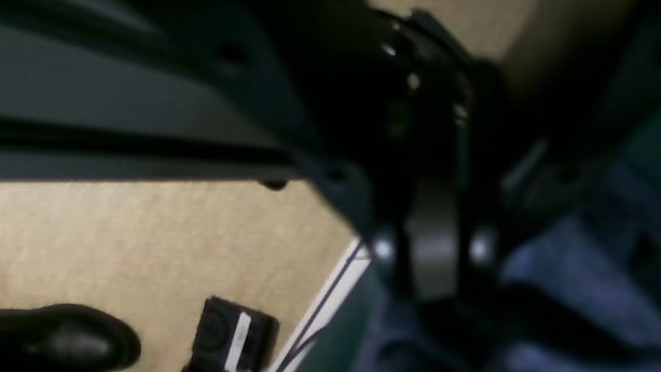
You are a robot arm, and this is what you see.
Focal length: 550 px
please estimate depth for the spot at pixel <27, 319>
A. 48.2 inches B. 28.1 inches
A
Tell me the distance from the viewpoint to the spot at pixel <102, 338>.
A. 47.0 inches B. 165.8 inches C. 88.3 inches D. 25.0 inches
A
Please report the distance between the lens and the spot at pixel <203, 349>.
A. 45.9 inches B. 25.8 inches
A
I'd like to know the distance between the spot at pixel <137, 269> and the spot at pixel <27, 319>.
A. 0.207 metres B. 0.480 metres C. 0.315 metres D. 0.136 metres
A
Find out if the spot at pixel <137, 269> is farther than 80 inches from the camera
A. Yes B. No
B
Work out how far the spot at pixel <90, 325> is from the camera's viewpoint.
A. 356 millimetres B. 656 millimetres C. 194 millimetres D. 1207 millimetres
D
